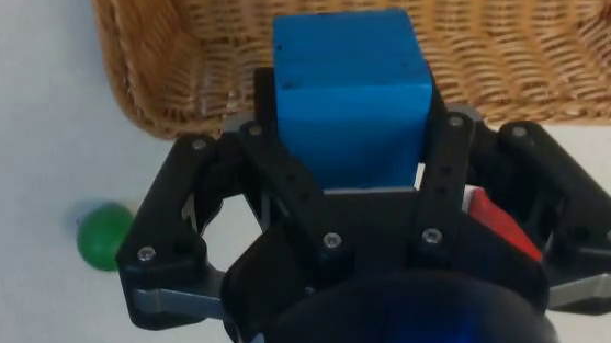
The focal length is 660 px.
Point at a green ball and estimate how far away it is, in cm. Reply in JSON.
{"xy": [102, 230], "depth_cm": 43.2}
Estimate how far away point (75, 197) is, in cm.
45.6
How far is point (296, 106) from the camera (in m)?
0.183
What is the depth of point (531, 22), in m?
0.375
